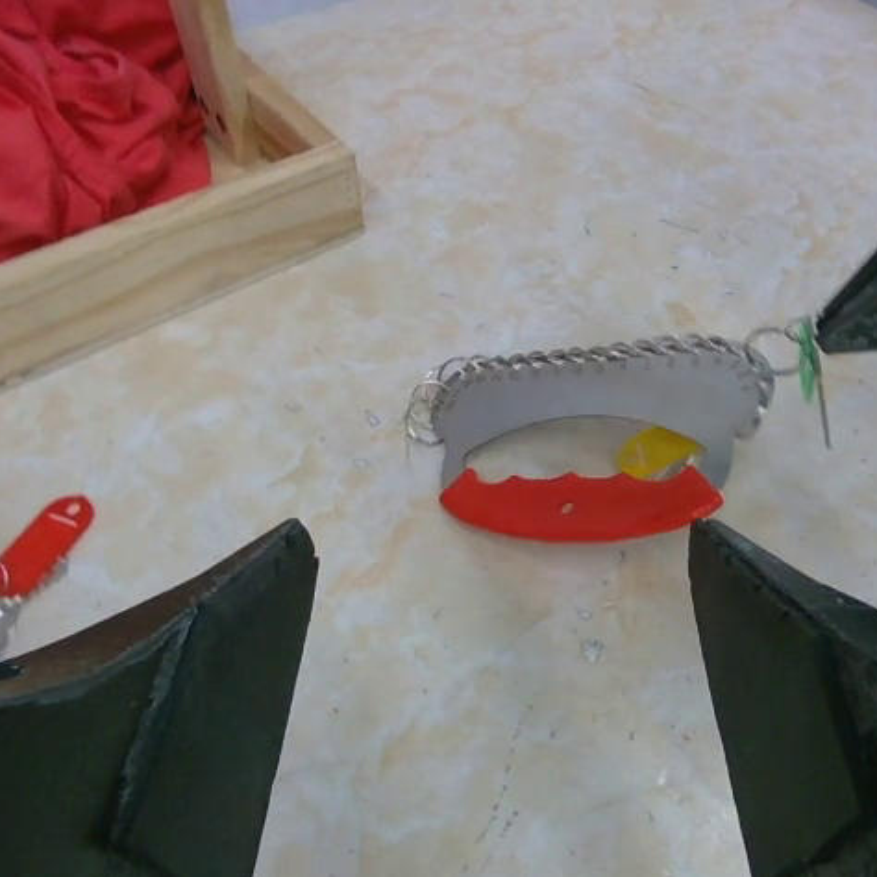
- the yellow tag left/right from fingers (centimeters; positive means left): -7
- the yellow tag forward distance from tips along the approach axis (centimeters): 11
